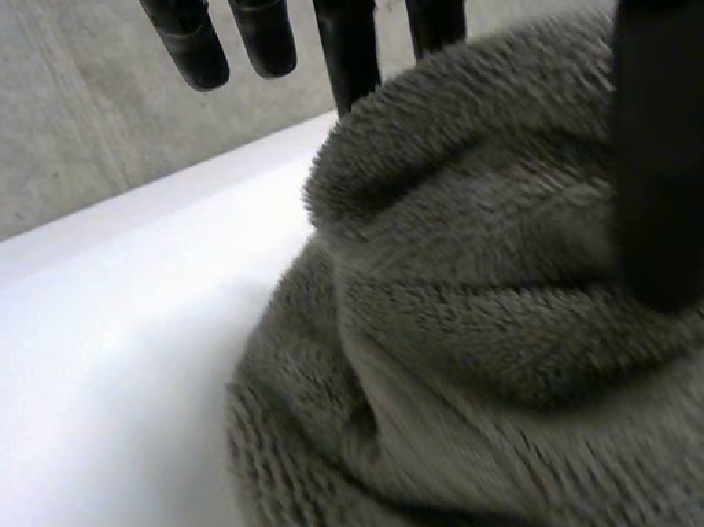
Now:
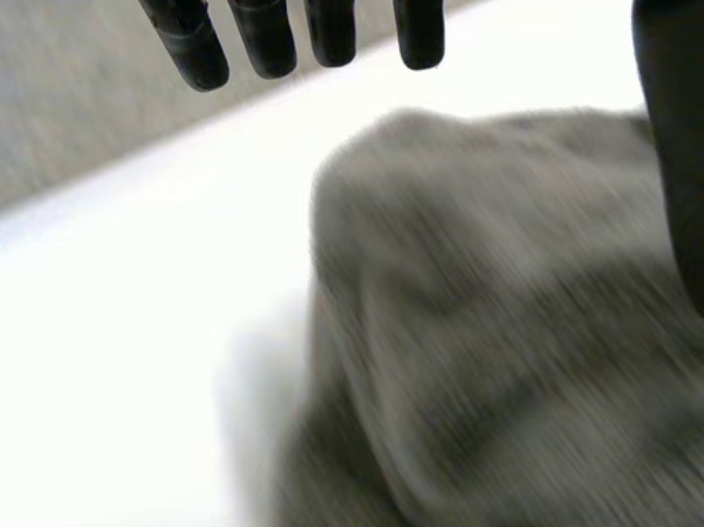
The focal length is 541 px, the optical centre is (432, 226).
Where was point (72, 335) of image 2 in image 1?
out of view
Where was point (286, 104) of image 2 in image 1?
[95, 224]
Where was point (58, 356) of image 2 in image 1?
out of view
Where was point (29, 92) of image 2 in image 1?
out of view
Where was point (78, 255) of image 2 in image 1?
out of view
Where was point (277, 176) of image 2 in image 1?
[49, 336]
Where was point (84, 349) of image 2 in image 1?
out of view
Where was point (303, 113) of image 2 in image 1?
[118, 233]
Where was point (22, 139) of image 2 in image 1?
out of view
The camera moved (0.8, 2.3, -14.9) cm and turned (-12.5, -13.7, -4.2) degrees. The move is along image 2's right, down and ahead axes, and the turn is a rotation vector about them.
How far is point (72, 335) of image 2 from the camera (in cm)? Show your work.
Match in image 1: out of view, so can't triangulate
Depth ~ 33.4 cm
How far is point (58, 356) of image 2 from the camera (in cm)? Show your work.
Match in image 1: out of view, so can't triangulate
Depth ~ 32.1 cm
